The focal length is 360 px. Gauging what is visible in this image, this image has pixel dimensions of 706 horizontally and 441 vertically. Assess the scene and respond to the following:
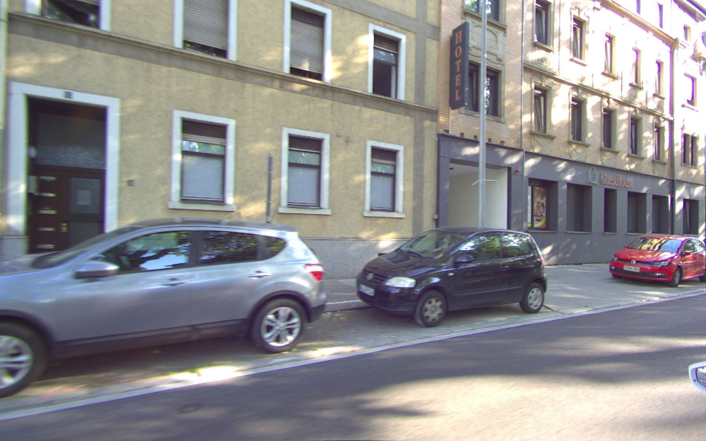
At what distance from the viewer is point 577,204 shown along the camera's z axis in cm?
1633

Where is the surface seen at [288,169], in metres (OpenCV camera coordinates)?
(-1.78, -1.37, 9.62)

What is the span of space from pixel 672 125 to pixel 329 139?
21331 mm

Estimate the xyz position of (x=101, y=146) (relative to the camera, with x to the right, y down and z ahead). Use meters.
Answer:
(-5.71, -1.65, 8.12)

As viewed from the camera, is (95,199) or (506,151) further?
(506,151)

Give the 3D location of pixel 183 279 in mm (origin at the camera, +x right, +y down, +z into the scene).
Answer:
(-1866, 585, 3917)

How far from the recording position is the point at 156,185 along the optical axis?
25.7ft

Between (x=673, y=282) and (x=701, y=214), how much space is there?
662 inches

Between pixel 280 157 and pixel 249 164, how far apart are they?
0.77m

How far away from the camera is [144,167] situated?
7756 mm

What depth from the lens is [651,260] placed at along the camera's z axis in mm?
10730

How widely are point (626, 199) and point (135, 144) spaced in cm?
2211

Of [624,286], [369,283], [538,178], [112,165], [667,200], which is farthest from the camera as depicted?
[667,200]

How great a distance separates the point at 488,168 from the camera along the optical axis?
14.1 meters

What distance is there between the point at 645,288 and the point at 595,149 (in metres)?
8.96

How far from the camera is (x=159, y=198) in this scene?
7889 millimetres

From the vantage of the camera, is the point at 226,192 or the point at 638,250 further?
the point at 638,250

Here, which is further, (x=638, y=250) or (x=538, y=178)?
(x=538, y=178)

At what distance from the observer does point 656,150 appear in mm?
19759

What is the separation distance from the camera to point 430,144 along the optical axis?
1163cm

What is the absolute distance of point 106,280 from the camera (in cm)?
357

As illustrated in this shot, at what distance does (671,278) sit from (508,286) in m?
7.85

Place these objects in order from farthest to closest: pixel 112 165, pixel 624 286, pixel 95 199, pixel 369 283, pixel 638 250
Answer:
pixel 638 250
pixel 624 286
pixel 95 199
pixel 112 165
pixel 369 283
